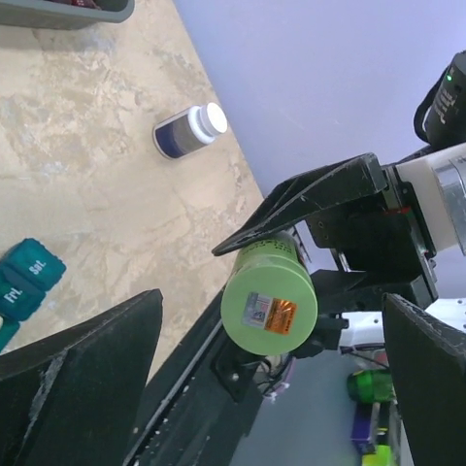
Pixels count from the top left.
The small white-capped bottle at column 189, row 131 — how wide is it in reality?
Best guess: 48 mm.
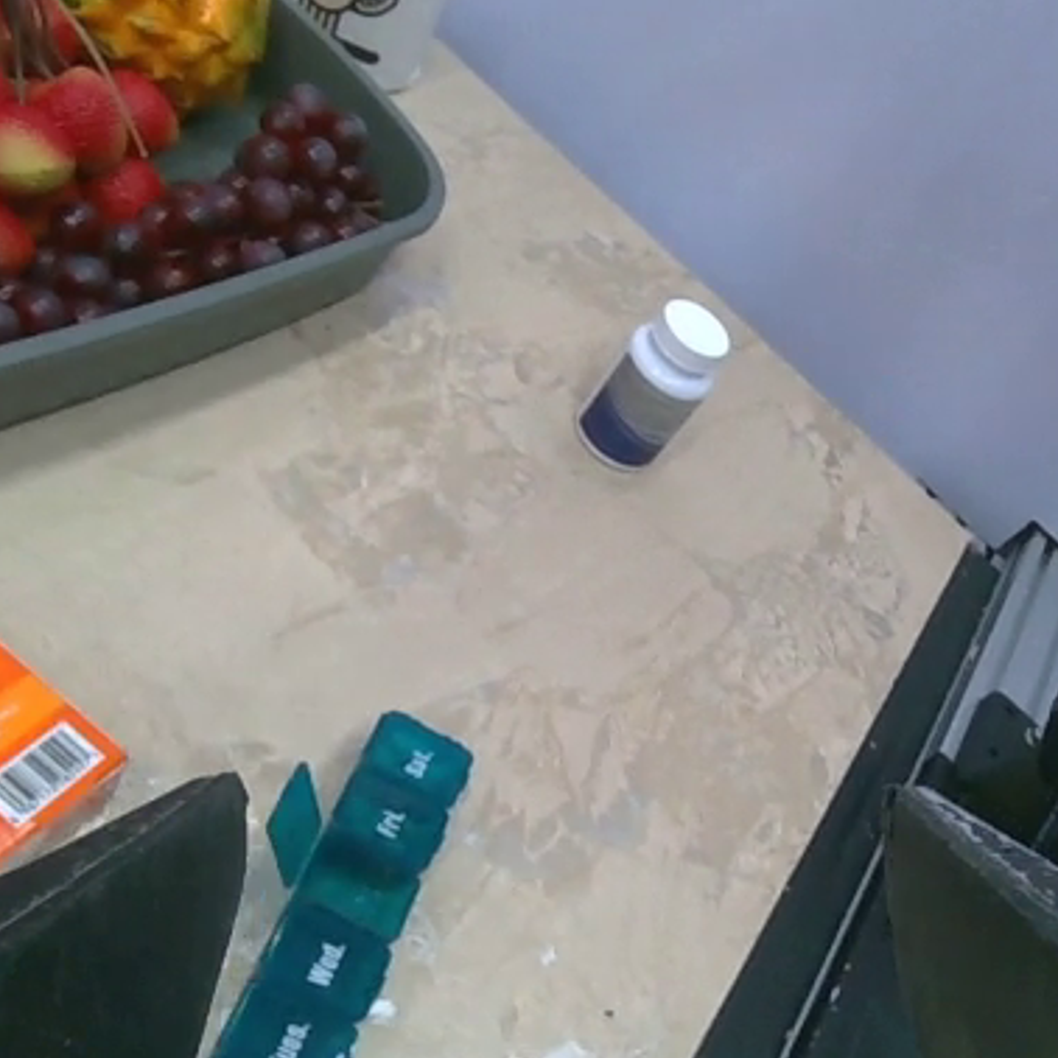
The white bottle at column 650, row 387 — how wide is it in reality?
Best guess: 47 mm.
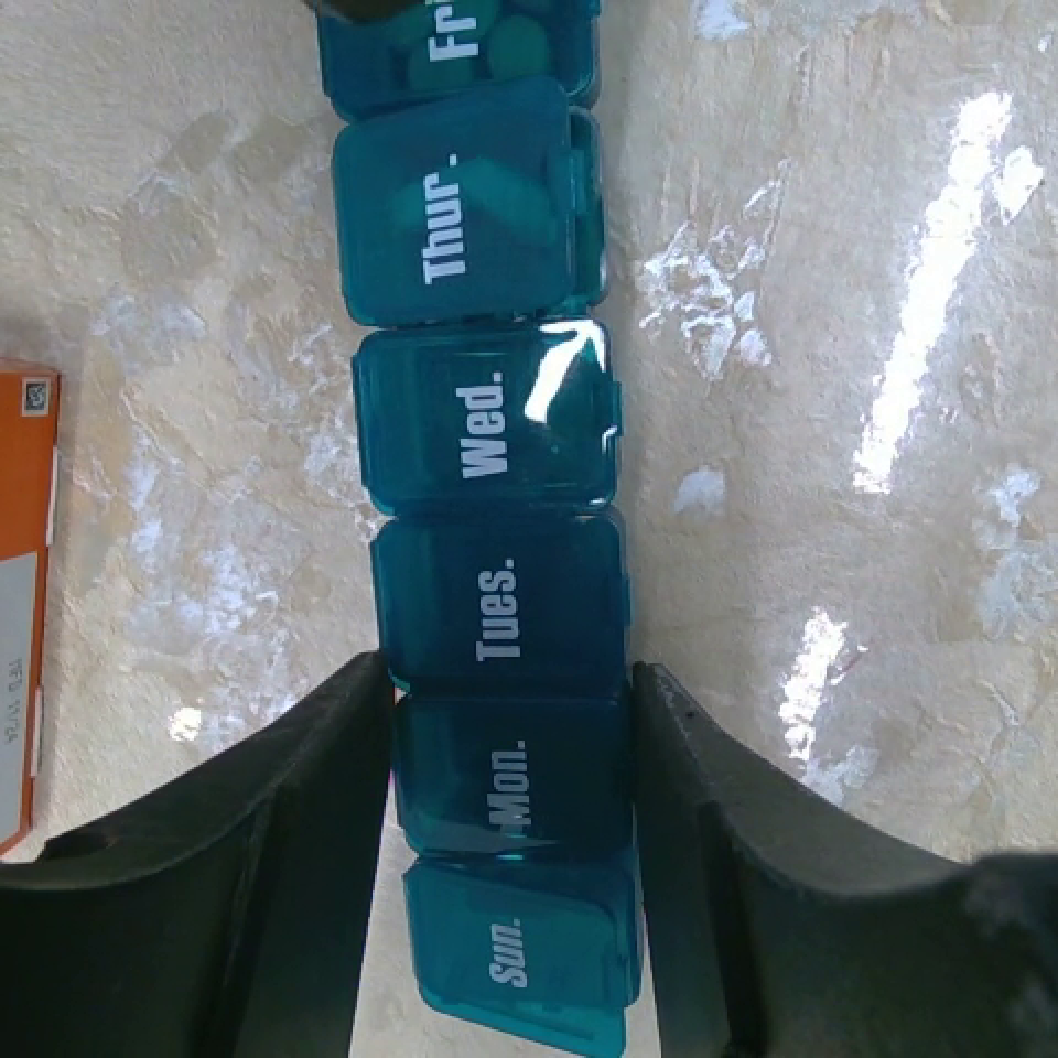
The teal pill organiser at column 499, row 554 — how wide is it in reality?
Best guess: 40 mm.
